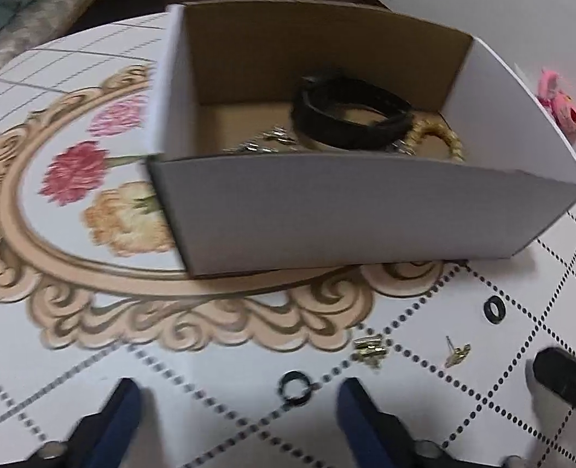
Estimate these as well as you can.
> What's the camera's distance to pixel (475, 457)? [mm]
About 107 mm
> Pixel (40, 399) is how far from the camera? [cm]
About 9.8 cm
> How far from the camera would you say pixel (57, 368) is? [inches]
About 4.2 in
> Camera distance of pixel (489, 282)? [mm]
About 152 mm
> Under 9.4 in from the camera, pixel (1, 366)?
Yes
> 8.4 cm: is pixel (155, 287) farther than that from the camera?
Yes
